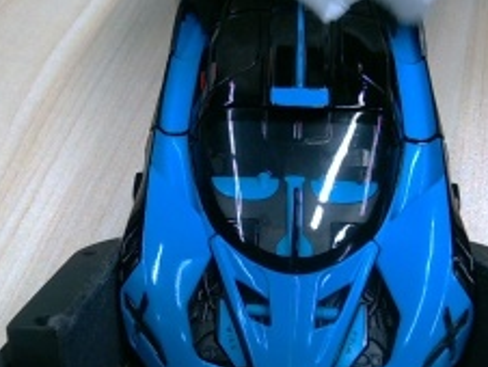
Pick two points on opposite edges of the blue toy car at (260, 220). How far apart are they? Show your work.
Actual size ≈ 5.9 cm
Opposite edges: (137, 198), (468, 259)
Size in the image = √((468 - 137)² + (259 - 198)²) = 337 px
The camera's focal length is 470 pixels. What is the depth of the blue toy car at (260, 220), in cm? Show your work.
Distance from the camera = focal length × actual size / size in the image = 470 × 5.9 / 337 = 8.2 cm
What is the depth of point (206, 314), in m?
0.08
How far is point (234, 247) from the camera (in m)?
0.08
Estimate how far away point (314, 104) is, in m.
0.09
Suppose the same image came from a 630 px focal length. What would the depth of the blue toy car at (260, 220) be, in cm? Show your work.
Distance from the camera = focal length × actual size / size in the image = 630 × 5.9 / 337 = 11.0 cm
